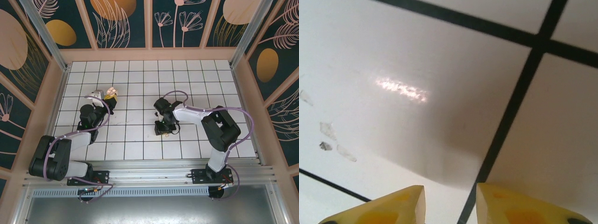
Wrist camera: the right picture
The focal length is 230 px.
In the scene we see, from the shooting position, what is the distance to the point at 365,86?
9.0 centimetres

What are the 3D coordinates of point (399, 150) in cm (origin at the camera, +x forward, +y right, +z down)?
(10.0, -2.1, 1.7)

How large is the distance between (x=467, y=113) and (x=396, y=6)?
42 millimetres

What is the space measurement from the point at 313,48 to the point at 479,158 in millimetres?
77

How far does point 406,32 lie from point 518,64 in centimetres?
3.7

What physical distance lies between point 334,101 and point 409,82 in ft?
0.123

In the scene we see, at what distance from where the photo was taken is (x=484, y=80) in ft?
0.250

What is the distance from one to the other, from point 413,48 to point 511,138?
0.046m

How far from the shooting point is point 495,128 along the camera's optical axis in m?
0.083

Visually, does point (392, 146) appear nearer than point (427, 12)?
No

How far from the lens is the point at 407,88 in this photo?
0.281 feet

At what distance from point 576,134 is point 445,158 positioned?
0.048 meters

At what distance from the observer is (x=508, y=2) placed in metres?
0.064

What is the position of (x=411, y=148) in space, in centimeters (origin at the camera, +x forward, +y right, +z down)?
(9.8, -1.5, 1.5)

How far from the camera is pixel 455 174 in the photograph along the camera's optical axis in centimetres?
9.7

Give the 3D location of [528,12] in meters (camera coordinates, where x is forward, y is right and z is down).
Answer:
(0.064, 0.022, -0.027)

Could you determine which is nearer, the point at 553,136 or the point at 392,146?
the point at 553,136

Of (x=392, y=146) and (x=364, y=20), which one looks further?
(x=392, y=146)

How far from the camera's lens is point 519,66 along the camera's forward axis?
0.071 m

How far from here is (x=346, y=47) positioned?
8.5cm

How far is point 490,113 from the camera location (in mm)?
81
